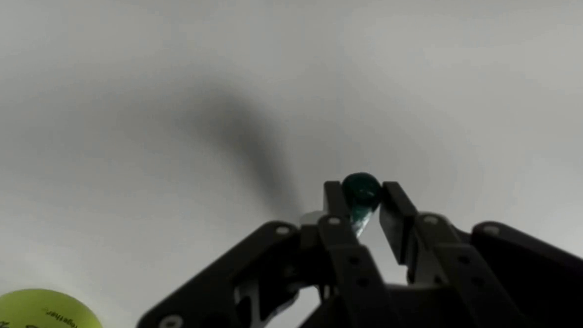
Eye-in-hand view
1. Tell me the distance from the viewpoint to the marker located at x=361, y=188.
16.0 cm.
2. So which is further, the surface at x=577, y=66 or the surface at x=566, y=230?
The surface at x=566, y=230.
3. Give the depth of the surface at x=296, y=143 relative to the camera.
22.6 cm.
4. Measure how far the marker located at x=361, y=188 and the surface at x=221, y=22 are from each other.
12.1 cm.
5. What's the range from the camera to the surface at x=221, y=22?
20.2 cm.
